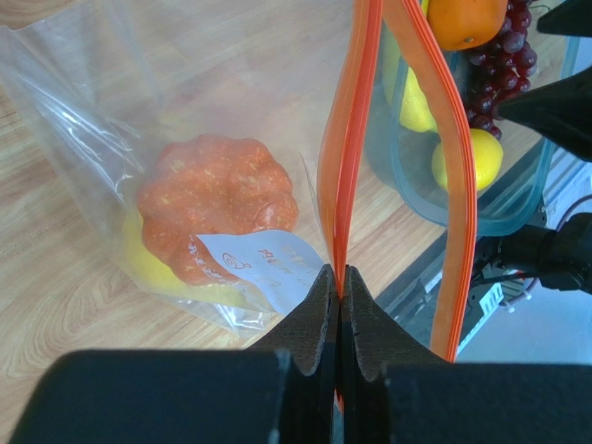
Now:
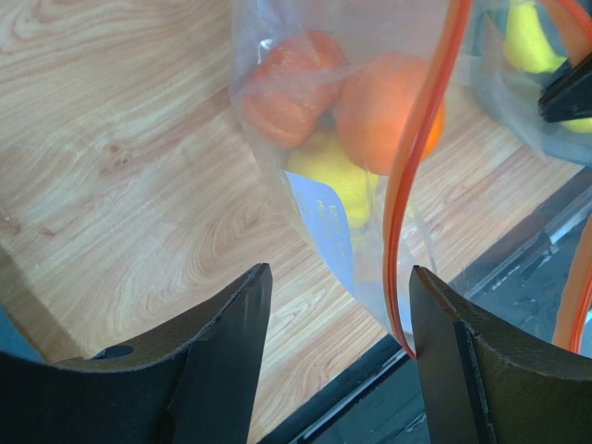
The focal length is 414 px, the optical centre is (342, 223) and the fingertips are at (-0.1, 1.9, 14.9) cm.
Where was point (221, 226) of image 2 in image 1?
[78, 297]
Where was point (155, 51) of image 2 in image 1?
out of view
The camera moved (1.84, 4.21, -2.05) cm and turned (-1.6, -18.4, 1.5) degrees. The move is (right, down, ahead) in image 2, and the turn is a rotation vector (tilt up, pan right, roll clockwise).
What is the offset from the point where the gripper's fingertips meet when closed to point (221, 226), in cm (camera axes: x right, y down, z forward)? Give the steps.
In image 1: (78, 297)
Lens distortion: small
Without the rotation = (78, 297) rotated by (1.6, 18.4, -1.5) degrees = (240, 281)
Parallax in y = 281 - 226 = 55 px
Pixels from centre = 281 - 223 = 58 px
Depth = (focal length × move down - pixels from centre × move ahead) / parallax = (414 × 4.21 - 58 × (-2.05)) / 55 = (1742.94 - (-118.9)) / 55 = 1861.84 / 55 = 33.9 cm
Right of the camera = (x - centre x) × depth / focal length = (221 - 342) × 33.9 / 414 = -9.9 cm
Down from the camera = (y - centre y) × depth / focal length = (226 - 223) × 33.9 / 414 = 0.2 cm
From the fingertips = (right, down, depth) - fingertips = (-9.9, 0.2, 33.9) - (-0.1, 1.9, 14.9) = (-9.8, -1.7, 19.0) cm
Would the fingertips close on that exact spot? no
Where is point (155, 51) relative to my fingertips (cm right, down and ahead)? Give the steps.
In image 1: out of view, so can't triangulate
Depth ≈ 30.2 cm
Right of the camera ≈ -13.9 cm
Down from the camera ≈ -12.7 cm
From the fingertips = (right, down, depth) - fingertips = (-13.9, -12.7, 30.2) - (-0.1, 1.9, 14.9) = (-13.8, -14.6, 15.3) cm
Would the fingertips close on that exact spot? no
